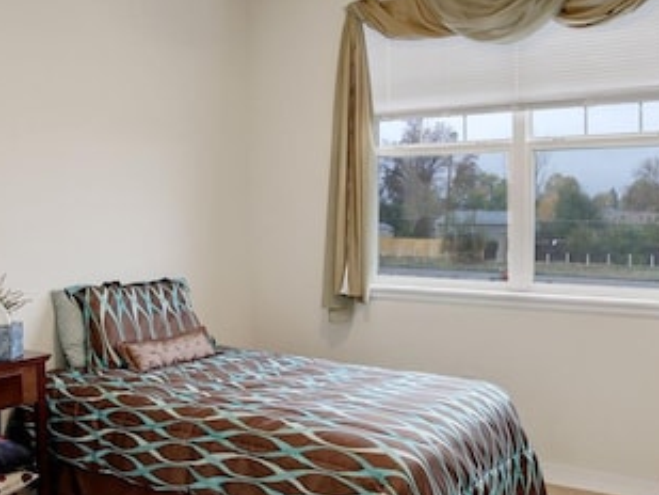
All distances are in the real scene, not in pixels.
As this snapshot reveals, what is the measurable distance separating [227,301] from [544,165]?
6.98 ft

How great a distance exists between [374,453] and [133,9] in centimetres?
274

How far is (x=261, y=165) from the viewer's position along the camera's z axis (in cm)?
435

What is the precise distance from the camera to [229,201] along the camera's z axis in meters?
4.29

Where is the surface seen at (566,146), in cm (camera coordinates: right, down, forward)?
(122, -52, 325)

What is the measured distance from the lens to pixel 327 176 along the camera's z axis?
13.2ft

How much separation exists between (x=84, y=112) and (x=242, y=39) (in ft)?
4.09

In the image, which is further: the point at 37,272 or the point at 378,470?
the point at 37,272

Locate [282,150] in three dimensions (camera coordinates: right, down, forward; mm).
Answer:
(-279, -620, 4236)

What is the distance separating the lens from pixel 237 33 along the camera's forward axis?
4287 millimetres

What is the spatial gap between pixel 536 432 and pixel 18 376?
93.0 inches

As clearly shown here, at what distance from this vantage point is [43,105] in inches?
131

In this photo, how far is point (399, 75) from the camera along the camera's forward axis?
3755 mm

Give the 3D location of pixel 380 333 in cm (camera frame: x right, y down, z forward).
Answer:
(31, 49, 386)

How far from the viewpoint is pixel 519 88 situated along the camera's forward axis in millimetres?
3307

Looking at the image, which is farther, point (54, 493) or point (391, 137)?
point (391, 137)

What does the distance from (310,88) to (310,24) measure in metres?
0.39

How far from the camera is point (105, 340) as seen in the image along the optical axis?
331cm

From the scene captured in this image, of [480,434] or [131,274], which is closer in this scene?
[480,434]

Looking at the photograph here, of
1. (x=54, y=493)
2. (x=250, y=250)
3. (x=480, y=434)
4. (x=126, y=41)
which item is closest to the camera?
(x=480, y=434)

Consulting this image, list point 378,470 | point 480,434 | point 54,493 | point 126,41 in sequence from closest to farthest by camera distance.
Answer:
point 378,470
point 480,434
point 54,493
point 126,41

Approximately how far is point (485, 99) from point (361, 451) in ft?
6.70

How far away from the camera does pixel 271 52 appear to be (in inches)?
168
